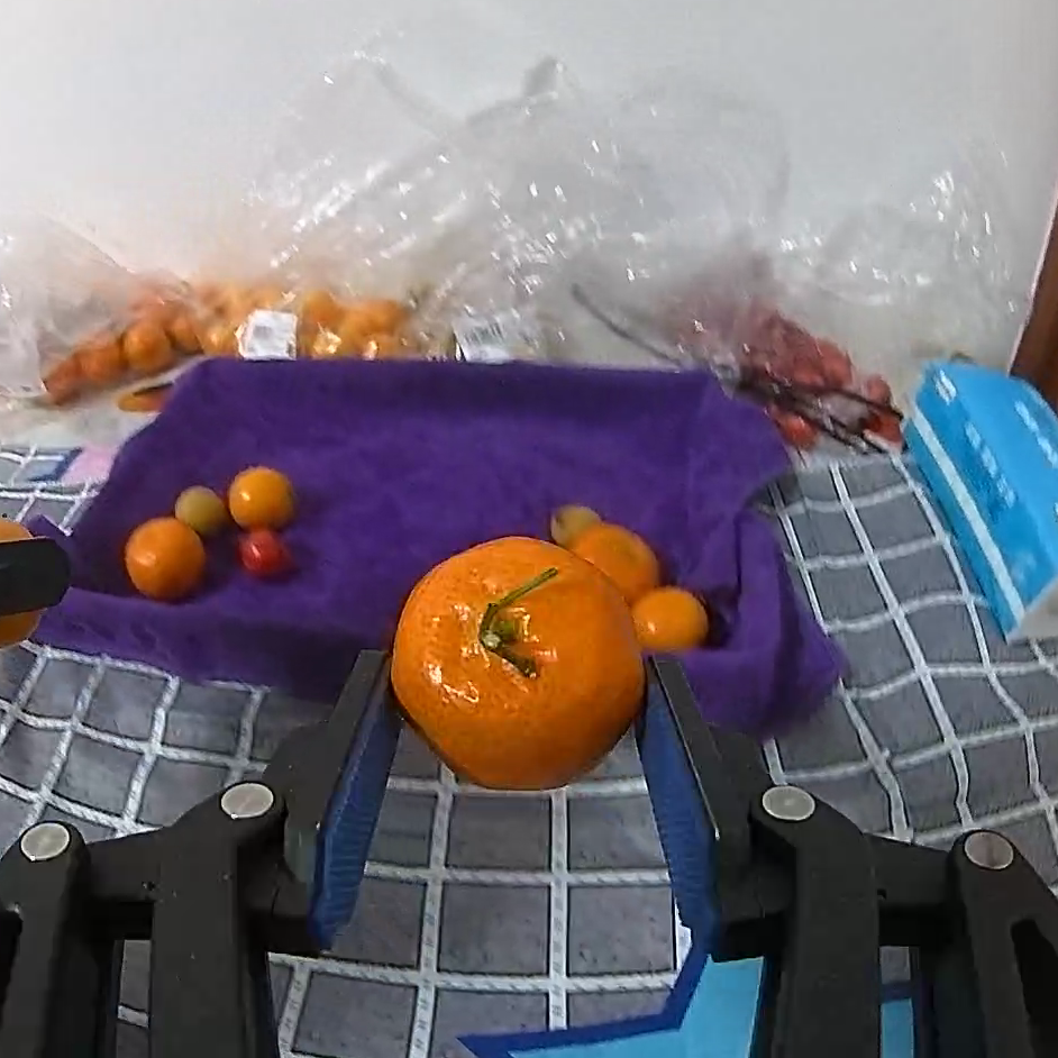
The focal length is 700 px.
**If the arms must not cross, with one working from the image's left and the other from its right, which object goes to the right arm, the smooth orange near (526, 692) or the pale blue tissue pack?**
The pale blue tissue pack

**If the pale blue tissue pack is dragged toward the smooth orange near (526, 692), which side of the pale blue tissue pack leads, right or left?**
Left

**For an observer way out past the pale blue tissue pack and the smooth orange near (526, 692), facing the camera, which would be the foreground object, the smooth orange near (526, 692) or the pale blue tissue pack?**
The pale blue tissue pack

